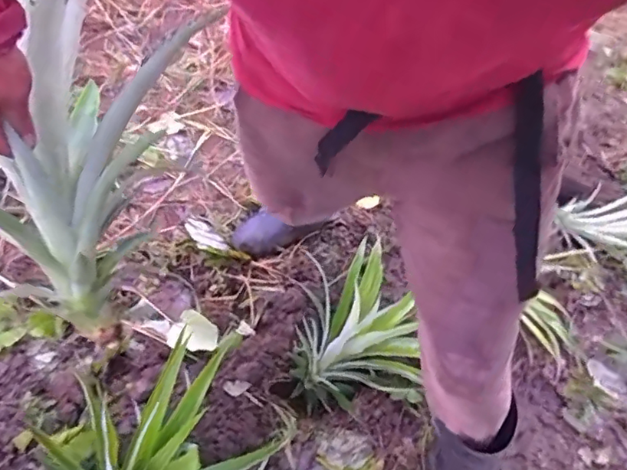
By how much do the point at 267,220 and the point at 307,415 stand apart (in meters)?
0.46

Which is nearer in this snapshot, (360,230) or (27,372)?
(27,372)

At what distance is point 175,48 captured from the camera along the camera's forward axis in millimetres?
1704

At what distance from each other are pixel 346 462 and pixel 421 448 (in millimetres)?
159

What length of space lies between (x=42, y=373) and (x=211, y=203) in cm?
54.4

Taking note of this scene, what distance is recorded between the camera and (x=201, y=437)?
0.94m

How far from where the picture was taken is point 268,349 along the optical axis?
1118 millimetres

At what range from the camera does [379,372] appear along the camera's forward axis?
1131mm

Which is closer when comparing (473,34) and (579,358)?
(473,34)

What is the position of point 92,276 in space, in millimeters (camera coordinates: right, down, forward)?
(-235, 44, 566)

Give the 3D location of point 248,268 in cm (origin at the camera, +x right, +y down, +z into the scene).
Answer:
(-15.2, 7.8, 124.8)

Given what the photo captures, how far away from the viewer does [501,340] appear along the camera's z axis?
0.61m

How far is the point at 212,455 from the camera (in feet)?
3.01

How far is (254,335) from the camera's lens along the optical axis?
1.12 m

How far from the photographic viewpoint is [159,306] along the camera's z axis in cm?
117.3

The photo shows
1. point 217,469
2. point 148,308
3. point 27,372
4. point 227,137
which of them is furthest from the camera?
point 227,137

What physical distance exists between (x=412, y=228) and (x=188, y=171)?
36.53 inches

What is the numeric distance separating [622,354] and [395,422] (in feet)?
2.16

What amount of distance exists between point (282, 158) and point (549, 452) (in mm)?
859

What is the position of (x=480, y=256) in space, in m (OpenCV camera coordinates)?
(0.178, 0.023, 0.569)

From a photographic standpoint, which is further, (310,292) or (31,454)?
(310,292)

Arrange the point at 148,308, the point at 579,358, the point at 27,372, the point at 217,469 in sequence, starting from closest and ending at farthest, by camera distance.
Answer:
1. the point at 217,469
2. the point at 27,372
3. the point at 148,308
4. the point at 579,358

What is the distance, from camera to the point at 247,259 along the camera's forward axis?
1258 mm
